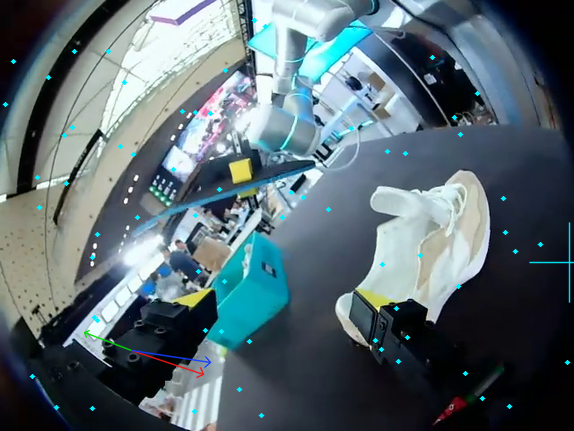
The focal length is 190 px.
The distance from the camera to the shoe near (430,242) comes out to 0.14 metres.
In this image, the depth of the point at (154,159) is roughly 5.12 metres.
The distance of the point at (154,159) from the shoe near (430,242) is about 7.08 metres.
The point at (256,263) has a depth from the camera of 0.54 metres.
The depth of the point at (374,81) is 1.97 metres.
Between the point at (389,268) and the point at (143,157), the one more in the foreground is the point at (389,268).
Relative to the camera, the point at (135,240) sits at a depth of 5.45 metres.
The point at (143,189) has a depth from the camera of 5.44 metres.
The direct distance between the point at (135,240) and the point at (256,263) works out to 7.39 metres.
